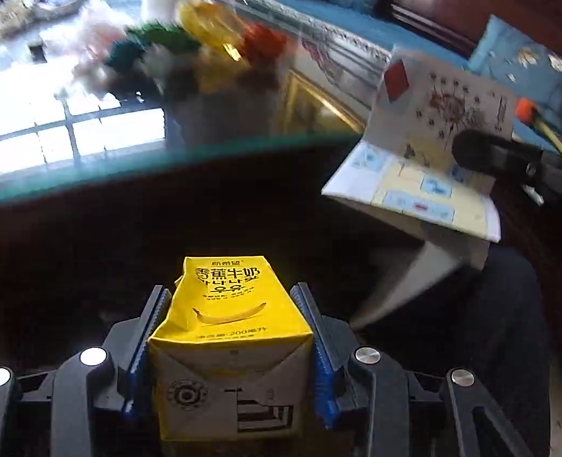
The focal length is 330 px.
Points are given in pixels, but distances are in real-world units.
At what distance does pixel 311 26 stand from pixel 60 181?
2.021ft

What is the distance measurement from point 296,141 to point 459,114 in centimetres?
15.0

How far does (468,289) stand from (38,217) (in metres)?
0.40

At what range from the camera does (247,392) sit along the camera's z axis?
0.09 meters

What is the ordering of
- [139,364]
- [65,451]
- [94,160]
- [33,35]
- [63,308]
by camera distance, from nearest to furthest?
[65,451]
[139,364]
[94,160]
[63,308]
[33,35]

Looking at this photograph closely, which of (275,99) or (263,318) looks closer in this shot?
(263,318)

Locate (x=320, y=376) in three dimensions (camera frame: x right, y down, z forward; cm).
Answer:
(1.1, 3.9, 8.2)

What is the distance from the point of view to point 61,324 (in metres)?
0.30

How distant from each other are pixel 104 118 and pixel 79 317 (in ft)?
0.70

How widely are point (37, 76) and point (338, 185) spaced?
0.39 metres

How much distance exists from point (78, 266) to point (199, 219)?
0.13 m

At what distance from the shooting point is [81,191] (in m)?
0.20

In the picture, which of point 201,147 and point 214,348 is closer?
point 214,348

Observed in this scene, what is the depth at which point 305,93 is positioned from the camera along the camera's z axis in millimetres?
343

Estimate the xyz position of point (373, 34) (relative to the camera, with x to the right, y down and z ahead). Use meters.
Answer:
(0.365, -0.696, 1.045)

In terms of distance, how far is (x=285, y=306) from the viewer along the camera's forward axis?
0.346 feet

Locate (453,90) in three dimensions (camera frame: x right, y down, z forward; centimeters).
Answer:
(8.9, -6.6, 14.0)

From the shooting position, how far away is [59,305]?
282 millimetres

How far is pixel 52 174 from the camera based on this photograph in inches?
7.45

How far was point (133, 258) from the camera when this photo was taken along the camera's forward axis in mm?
296

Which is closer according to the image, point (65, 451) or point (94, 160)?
point (65, 451)

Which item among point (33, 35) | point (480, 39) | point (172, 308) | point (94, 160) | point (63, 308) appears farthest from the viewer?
point (480, 39)

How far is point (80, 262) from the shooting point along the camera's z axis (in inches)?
10.51
